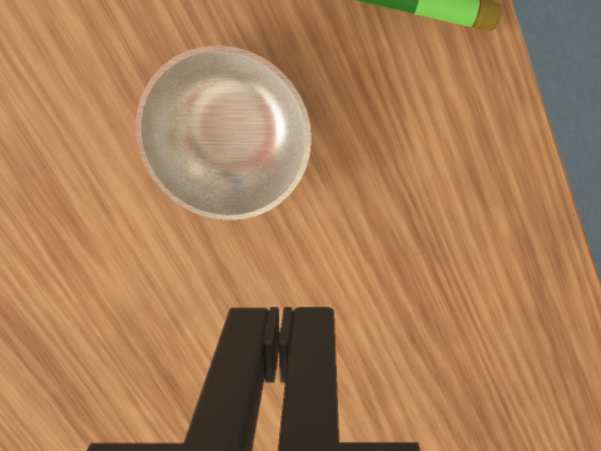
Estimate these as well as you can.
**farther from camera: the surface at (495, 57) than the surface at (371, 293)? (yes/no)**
No.

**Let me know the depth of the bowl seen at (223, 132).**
The bowl seen at (223, 132) sits about 330 mm away.

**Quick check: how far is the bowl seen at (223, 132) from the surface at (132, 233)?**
Around 94 mm, point to point.

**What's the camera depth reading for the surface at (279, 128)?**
325 mm or so.

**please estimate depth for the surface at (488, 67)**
310 mm.

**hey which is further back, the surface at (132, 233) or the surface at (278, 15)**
Farther: the surface at (132, 233)

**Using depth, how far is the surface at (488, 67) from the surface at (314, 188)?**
They're about 125 mm apart.

